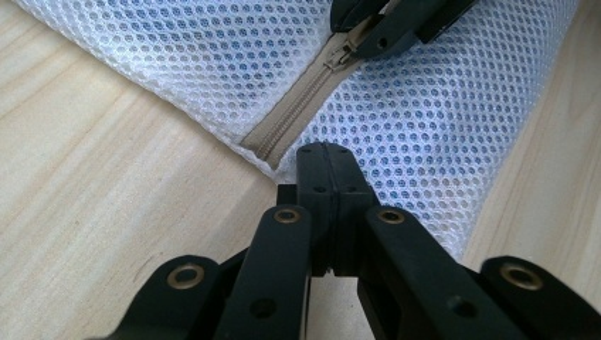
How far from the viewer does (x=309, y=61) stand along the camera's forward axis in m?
0.12

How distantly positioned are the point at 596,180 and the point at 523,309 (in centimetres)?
13.0

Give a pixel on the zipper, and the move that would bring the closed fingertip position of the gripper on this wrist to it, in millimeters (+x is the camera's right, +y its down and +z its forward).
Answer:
(298, 112), offset (-11, -23, 4)

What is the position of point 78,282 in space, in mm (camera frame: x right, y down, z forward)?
(-69, 35, 94)

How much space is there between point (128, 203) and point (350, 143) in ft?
0.26

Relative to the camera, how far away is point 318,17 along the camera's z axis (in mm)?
122

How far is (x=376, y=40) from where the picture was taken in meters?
0.10

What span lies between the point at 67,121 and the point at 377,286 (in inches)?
4.59

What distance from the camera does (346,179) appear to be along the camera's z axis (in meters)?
0.08

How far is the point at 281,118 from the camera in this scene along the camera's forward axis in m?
0.12

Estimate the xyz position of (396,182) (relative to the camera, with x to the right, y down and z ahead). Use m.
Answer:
(0.032, 0.004, 0.102)

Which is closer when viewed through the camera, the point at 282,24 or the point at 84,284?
the point at 84,284

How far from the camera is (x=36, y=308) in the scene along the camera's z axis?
91 mm

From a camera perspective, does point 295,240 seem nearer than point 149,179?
Yes

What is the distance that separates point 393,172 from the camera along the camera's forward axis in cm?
10.2

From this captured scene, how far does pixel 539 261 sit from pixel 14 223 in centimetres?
18.6

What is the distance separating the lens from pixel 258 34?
0.387 ft

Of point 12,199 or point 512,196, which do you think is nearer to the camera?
point 12,199
